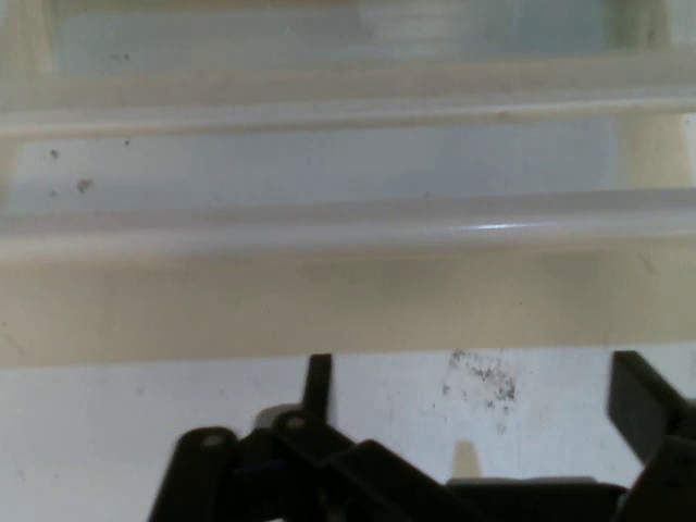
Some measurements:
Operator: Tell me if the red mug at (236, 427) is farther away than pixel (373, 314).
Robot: no red mug visible
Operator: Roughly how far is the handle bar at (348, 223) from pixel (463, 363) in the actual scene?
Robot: 11 centimeters
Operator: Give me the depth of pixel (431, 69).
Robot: 39 centimeters
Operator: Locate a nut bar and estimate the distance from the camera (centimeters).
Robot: no nut bar in this image
